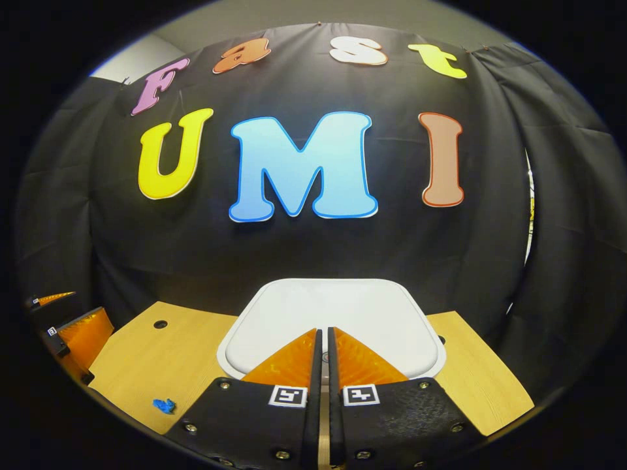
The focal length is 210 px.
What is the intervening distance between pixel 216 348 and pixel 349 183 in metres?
0.575

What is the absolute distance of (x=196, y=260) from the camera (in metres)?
0.544

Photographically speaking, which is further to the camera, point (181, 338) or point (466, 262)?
point (466, 262)

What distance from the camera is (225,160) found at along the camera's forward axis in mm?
480

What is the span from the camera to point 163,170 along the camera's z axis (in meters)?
0.470

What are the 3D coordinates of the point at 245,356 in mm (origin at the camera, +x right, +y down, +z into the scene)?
(-54, 105, 129)

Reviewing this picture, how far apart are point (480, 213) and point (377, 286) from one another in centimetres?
48.4

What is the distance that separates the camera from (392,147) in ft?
1.454

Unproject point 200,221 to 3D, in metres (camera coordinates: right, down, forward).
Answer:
(-0.313, -0.044, 0.517)

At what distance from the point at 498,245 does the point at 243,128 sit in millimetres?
843

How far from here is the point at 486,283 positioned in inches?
19.45

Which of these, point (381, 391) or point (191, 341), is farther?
point (191, 341)

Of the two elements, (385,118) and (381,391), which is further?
(385,118)

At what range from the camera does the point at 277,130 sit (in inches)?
17.67

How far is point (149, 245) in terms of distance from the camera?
50.8 centimetres

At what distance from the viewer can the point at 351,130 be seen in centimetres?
43.2

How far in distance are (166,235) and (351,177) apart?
0.561 m

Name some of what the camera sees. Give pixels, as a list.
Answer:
- worktop [166,366]
